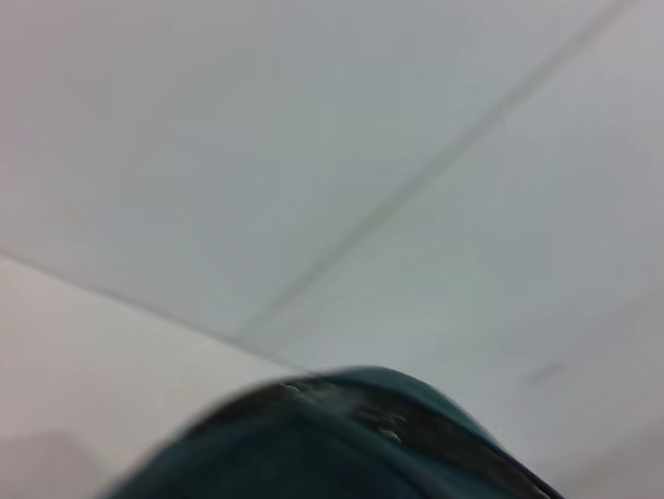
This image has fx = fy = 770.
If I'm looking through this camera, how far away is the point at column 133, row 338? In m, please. 0.52 m
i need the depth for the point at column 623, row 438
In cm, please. 109 cm
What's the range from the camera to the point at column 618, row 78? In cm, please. 56 cm
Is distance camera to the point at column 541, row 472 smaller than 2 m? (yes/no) yes
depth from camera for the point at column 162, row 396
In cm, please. 50 cm
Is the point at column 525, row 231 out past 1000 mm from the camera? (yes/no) no
